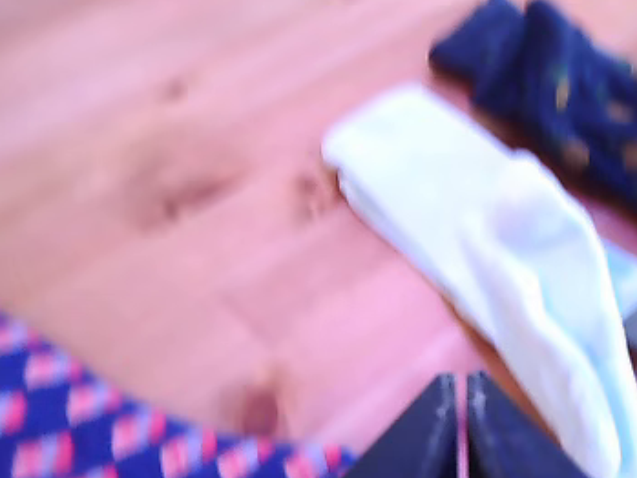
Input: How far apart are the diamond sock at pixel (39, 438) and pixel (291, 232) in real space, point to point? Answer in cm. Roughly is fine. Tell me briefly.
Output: Around 14 cm.
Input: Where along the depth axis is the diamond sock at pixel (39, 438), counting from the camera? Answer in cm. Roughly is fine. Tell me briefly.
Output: Somewhere near 34 cm.
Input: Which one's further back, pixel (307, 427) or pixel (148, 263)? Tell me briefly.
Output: Farther: pixel (148, 263)
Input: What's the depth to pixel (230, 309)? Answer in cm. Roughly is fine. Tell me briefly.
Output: Its depth is about 39 cm.
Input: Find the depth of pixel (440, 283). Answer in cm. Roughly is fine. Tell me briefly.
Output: Approximately 39 cm.
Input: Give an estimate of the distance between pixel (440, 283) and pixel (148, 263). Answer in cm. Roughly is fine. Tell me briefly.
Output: About 14 cm.
